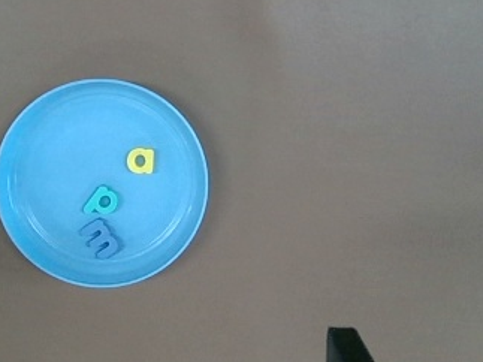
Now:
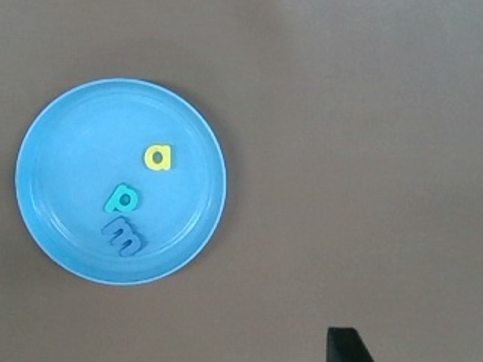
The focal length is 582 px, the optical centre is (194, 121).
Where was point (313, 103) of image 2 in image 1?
[298, 116]
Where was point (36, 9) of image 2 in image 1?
[26, 4]
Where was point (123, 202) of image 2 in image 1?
[102, 204]
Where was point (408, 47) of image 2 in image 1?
[394, 65]
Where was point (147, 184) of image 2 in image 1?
[128, 187]
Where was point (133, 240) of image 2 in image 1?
[111, 242]
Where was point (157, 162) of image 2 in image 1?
[140, 165]
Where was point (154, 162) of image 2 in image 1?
[137, 165]
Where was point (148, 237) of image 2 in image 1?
[126, 240]
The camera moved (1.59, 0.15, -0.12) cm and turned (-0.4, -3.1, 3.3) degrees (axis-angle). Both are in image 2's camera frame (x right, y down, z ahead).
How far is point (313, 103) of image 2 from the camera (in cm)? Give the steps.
Same point in image 1: (298, 116)
Lens distortion: small
Corrected for the turn = (298, 116) rotated by (0.4, 3.1, -3.3) degrees = (330, 105)
Parallax in x = 330 - 313 = 17 px
Pixels from centre = 330 - 194 = 136 px
Depth = (focal length × move right - pixels from centre × move ahead) / parallax = (582 × 1.59 - 136 × (-0.12)) / 17 = (925.38 - (-16.32)) / 17 = 941.7 / 17 = 55.4 cm
